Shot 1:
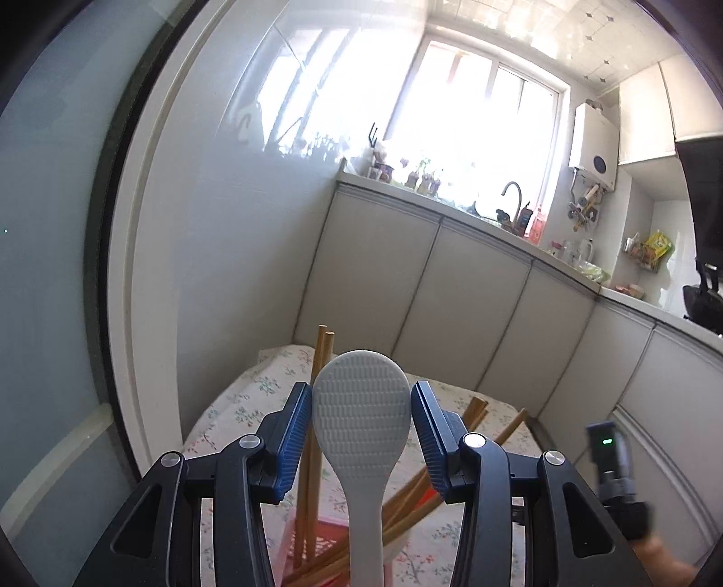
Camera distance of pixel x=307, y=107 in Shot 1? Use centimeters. roughly 48.3 centimeters
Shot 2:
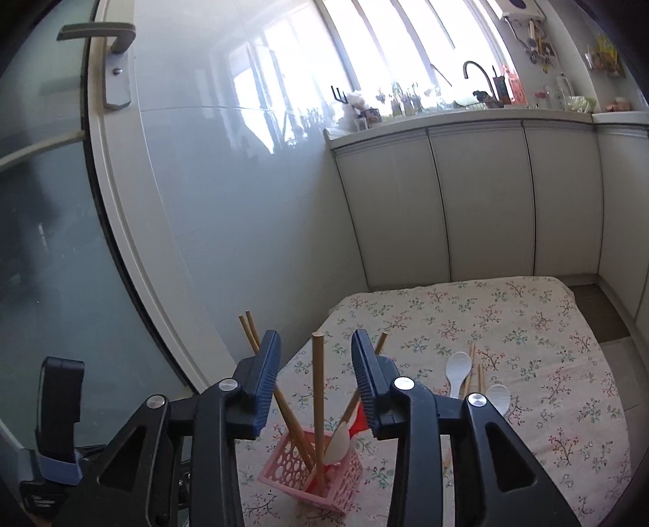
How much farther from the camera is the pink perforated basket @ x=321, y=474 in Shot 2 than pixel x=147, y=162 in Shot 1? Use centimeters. 6.8 centimeters
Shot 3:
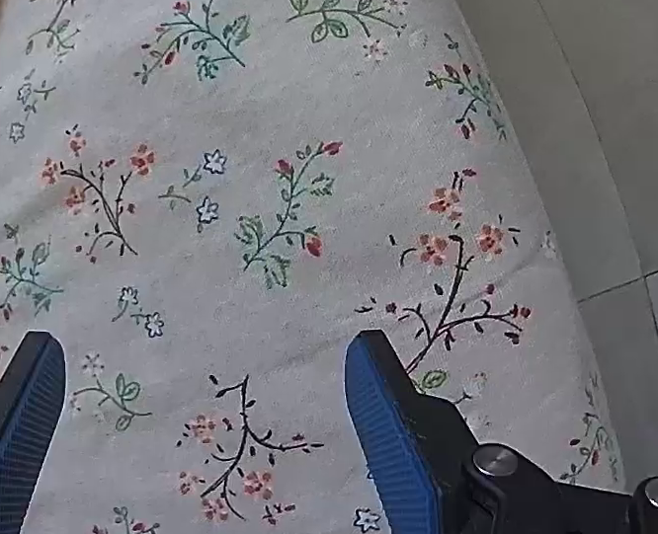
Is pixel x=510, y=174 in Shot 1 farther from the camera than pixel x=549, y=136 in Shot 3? yep
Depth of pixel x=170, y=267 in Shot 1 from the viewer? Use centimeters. roughly 17.0 centimeters
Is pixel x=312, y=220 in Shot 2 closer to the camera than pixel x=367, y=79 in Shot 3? nope
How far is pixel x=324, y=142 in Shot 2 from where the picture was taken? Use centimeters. roughly 91.6 centimeters
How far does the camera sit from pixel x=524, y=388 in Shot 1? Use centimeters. roughly 107.5 centimeters
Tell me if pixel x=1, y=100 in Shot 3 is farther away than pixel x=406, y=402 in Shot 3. yep
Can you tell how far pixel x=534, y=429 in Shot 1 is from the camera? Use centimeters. roughly 110.4 centimeters
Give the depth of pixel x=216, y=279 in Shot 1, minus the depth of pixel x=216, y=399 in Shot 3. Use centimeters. 23.8 centimeters
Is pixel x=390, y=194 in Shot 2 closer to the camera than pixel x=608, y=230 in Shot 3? nope
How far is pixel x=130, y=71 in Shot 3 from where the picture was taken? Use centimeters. roughly 22.7 centimeters
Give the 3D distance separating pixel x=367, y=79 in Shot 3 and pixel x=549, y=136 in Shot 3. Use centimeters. roughly 35.0 centimeters
